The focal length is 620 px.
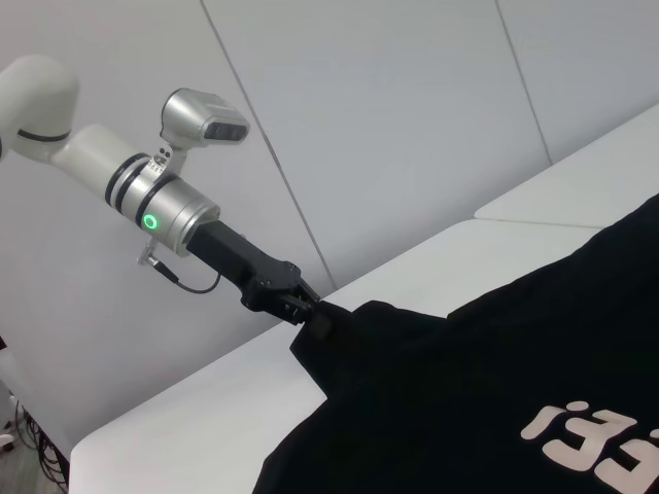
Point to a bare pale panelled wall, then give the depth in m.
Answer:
[391,114], 0.898 m

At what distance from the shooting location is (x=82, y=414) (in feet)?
2.59

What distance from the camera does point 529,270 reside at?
2.079 ft

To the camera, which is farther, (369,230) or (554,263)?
(369,230)

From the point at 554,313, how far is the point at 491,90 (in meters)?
0.51

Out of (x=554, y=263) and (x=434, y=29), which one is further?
(x=434, y=29)

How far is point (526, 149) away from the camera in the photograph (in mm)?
967

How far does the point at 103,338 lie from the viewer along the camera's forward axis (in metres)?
0.80

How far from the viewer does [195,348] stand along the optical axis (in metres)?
0.84

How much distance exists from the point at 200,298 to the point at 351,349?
32.1cm

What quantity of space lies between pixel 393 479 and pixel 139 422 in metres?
0.39

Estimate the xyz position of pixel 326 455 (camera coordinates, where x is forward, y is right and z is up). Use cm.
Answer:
(45.7, -0.6, -15.1)

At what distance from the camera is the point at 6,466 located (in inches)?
90.88

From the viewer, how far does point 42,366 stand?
2.524 ft

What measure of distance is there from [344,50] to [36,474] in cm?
192.4

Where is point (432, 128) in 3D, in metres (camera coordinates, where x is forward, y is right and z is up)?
(0.919, 0.144, 0.178)

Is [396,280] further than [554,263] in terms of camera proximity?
Yes

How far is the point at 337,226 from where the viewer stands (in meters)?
0.89
